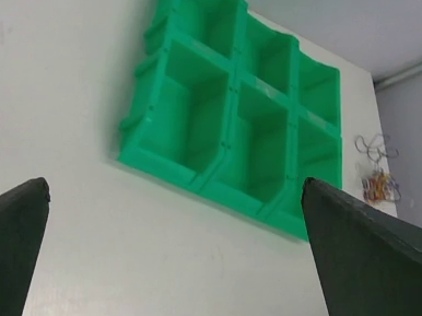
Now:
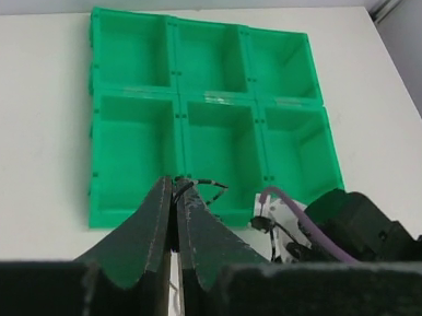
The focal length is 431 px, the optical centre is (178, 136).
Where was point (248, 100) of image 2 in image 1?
[288, 103]
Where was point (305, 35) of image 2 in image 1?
[338, 71]
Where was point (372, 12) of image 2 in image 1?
[374, 80]
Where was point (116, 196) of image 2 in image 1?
[144, 142]
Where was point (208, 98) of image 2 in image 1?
[258, 85]
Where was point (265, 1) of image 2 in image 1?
[304, 30]
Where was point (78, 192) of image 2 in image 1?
[110, 124]
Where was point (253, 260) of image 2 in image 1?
on the gripper
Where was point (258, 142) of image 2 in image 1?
[288, 143]
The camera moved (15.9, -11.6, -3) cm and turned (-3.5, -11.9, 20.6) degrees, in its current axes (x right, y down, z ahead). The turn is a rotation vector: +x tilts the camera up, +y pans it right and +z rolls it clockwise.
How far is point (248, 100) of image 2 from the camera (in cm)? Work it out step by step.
In image 1: (288, 103)
Lens distortion: small
With the camera's turn undone = (288, 103) rotated by (3.5, 11.9, -20.6) degrees = (364, 17)
Parallax in x = 364 − 248 = 116 px
Pixels from centre = 364 − 178 = 186 px
Depth = (focal length × move right − pixels from centre × move ahead) ÷ parallax = (431 × 15.9 − 186 × (-3)) ÷ 116 = (6852.9 − (-558)) ÷ 116 = 7410.9 ÷ 116 = 63.9 cm
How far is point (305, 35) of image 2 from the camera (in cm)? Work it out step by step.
In image 1: (338, 71)
Lens distortion: small
With the camera's turn undone = (338, 71) rotated by (3.5, 11.9, -20.6) degrees = (408, -40)
Parallax in x = 408 − 305 = 103 px
Pixels from centre = 408 − 178 = 230 px
Depth = (focal length × move right − pixels from centre × move ahead) ÷ parallax = (431 × 15.9 − 230 × (-3)) ÷ 103 = (6852.9 − (-690)) ÷ 103 = 7542.9 ÷ 103 = 73.2 cm
